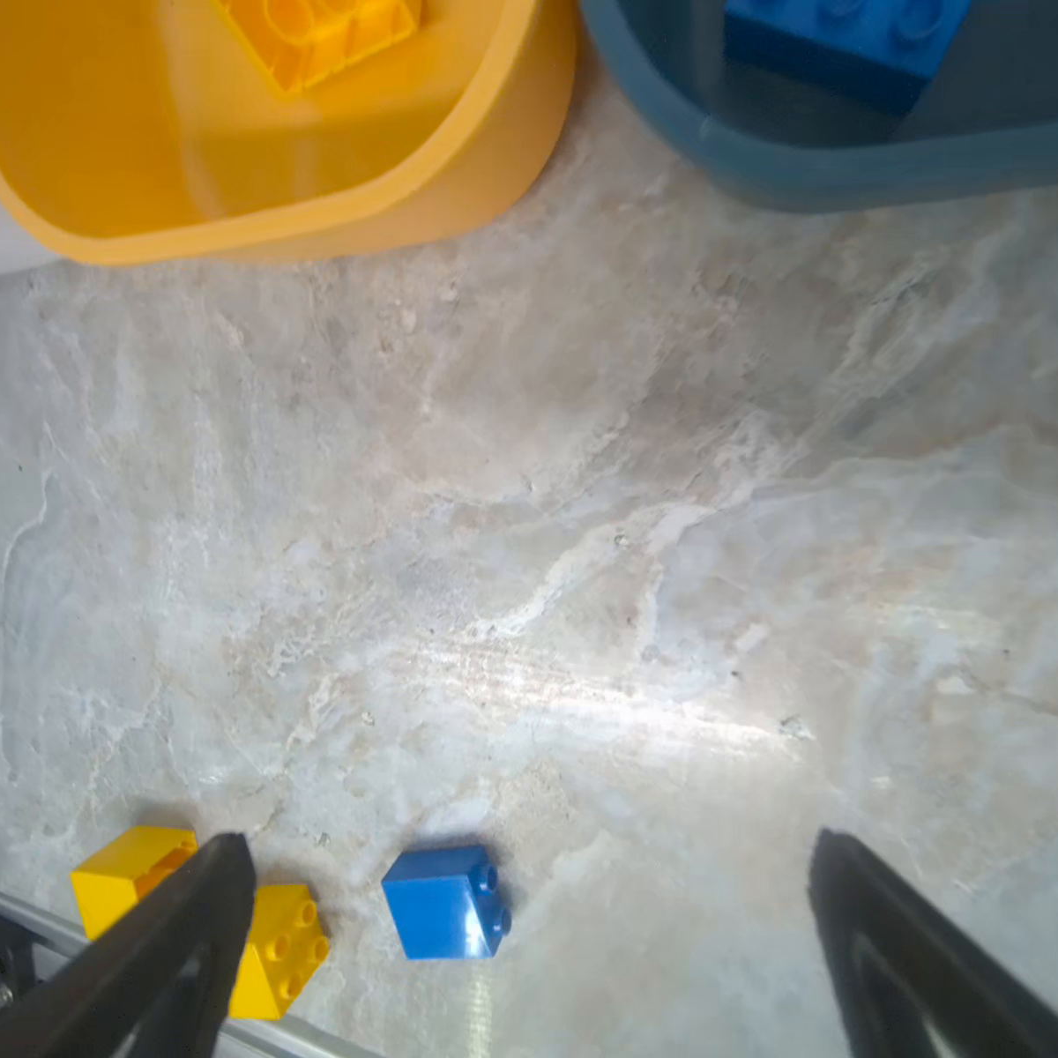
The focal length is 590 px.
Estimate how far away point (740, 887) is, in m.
0.195
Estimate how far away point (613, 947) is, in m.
0.214
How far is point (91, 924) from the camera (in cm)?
25.8
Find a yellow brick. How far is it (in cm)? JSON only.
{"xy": [145, 857], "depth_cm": 26.0}
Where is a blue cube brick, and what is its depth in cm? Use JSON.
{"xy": [450, 912], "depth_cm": 21.4}
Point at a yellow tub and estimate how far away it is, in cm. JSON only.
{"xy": [145, 152], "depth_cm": 19.1}
